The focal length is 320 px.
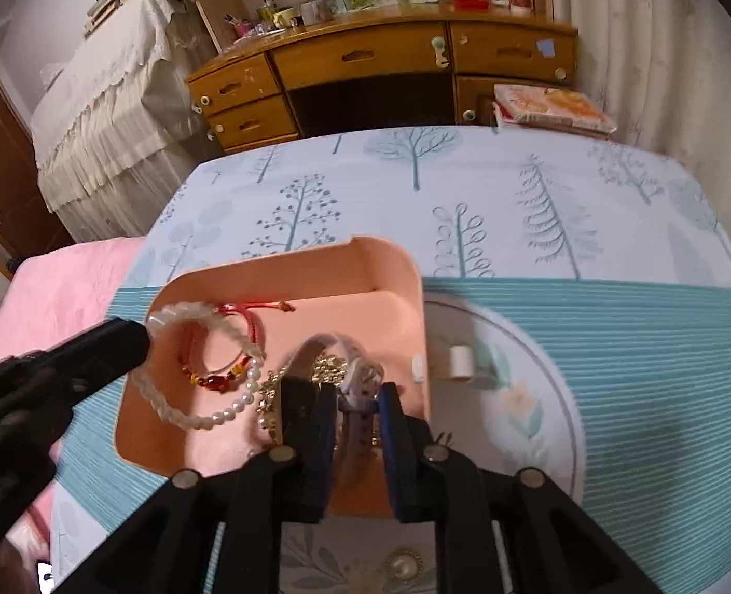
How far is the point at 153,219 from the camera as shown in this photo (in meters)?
1.250

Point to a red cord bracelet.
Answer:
(231, 315)

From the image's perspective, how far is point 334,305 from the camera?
0.201 metres

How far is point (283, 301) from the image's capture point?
207mm

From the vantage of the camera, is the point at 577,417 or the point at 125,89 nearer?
the point at 577,417

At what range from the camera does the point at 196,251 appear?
10.77 inches

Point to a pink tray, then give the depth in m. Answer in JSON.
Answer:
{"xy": [397, 263], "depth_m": 0.165}

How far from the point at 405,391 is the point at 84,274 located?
846 millimetres

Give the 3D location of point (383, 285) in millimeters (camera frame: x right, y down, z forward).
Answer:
(11, -7, 193)

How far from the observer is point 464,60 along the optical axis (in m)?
0.628

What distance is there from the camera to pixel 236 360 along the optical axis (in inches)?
7.44

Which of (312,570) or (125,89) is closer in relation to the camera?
(312,570)

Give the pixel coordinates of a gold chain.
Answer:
(326, 367)

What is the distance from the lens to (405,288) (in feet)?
0.586

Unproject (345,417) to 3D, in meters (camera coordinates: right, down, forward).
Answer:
(-0.008, 0.051, 0.127)

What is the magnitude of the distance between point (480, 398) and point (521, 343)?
0.040 metres

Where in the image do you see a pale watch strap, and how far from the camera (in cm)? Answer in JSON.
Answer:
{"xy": [355, 409], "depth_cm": 12.8}

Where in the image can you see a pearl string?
[235,403]

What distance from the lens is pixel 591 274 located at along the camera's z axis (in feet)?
0.575

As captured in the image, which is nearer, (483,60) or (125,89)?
(483,60)

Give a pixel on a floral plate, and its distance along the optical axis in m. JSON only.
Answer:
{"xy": [536, 383], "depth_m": 0.150}

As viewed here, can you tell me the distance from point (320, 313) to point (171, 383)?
0.380 feet

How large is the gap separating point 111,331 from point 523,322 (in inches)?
8.05
